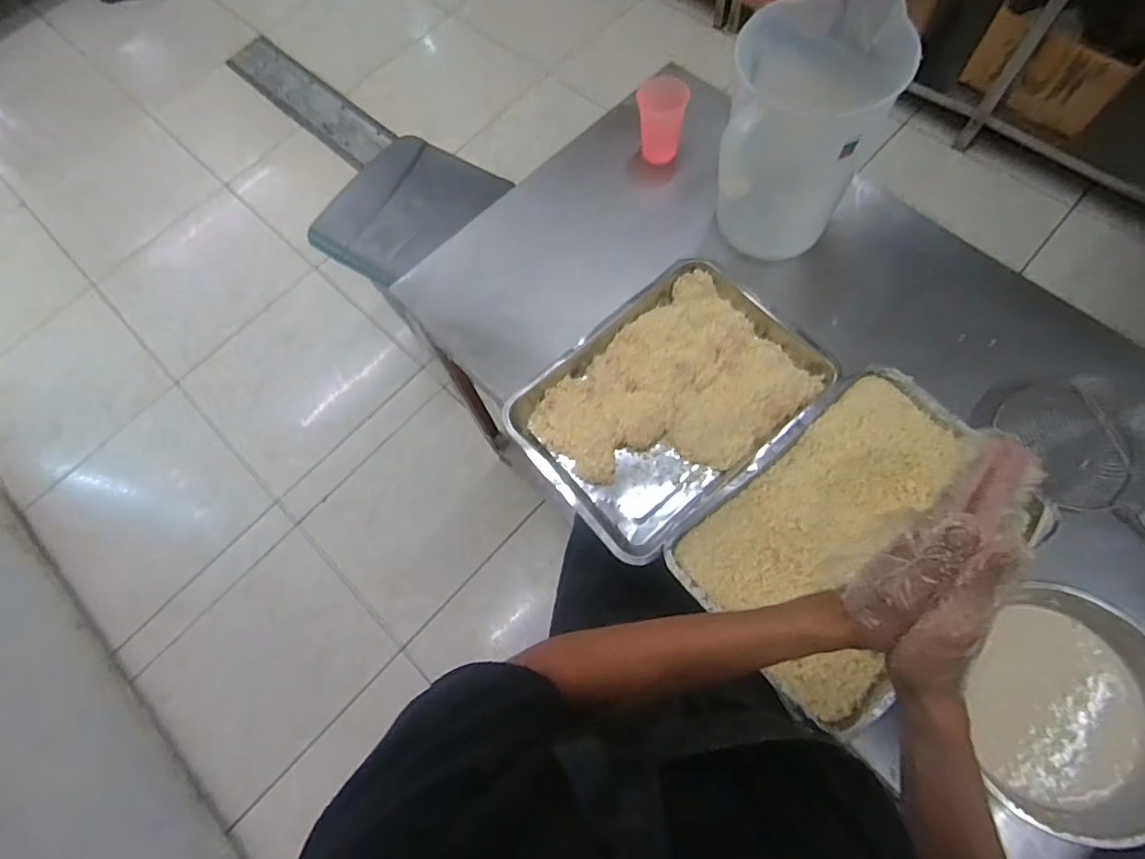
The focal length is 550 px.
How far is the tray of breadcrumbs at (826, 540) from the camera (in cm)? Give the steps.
Endpoints: (702, 607), (930, 396)
Physical span ≈ 36.9 cm
Span in the image = √((930 - 702)² + (607 - 396)²) = 311 px
Distance from the camera = focal length × physical span / span in the image = 550 × 36.9 / 311 = 65.3 cm
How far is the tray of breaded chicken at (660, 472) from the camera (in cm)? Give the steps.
Endpoints: (574, 510), (793, 328)
Physical span ≈ 38.9 cm
Span in the image = √((793 - 574)² + (510 - 328)²) = 285 px
Distance from the camera = focal length × physical span / span in the image = 550 × 38.9 / 285 = 75.1 cm
